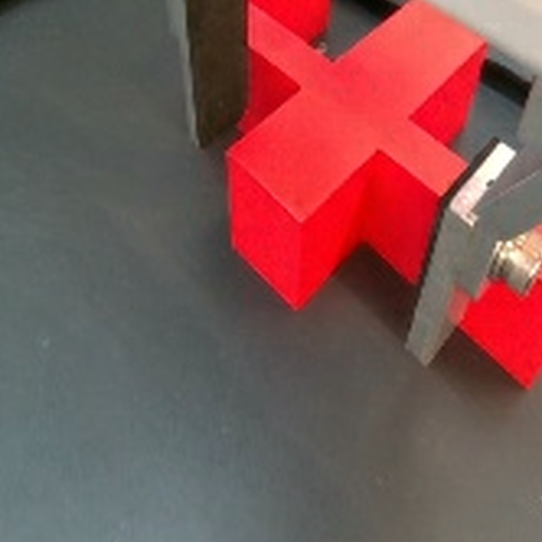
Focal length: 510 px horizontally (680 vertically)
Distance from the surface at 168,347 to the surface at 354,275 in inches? 2.4
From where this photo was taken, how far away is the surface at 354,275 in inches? 6.6
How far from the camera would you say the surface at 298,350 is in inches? 6.0
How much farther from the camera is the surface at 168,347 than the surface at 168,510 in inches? 0.9
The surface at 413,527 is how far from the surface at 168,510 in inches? 2.5
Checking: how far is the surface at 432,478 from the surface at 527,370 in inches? 1.5
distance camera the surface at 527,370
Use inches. 5.7
